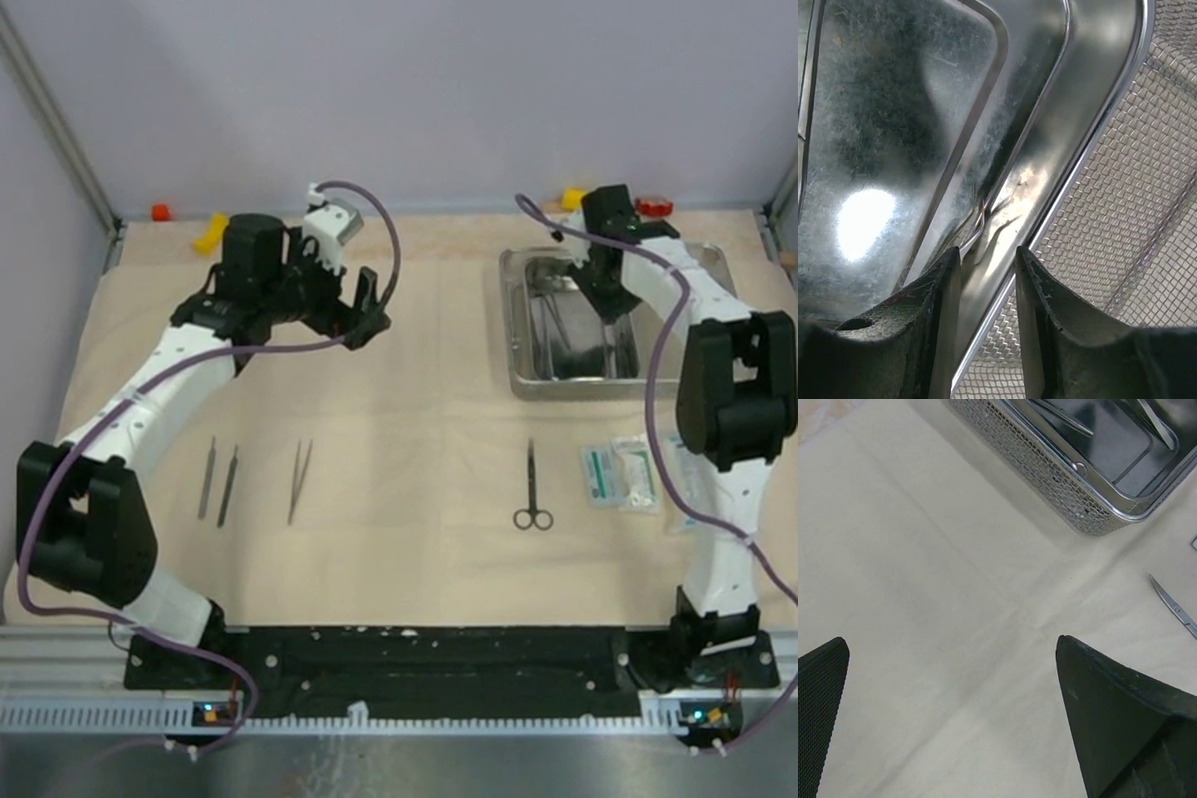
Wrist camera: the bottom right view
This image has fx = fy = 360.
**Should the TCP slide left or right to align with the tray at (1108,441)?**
Right, no doubt.

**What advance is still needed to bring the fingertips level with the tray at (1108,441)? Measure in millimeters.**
Roughly 312 millimetres.

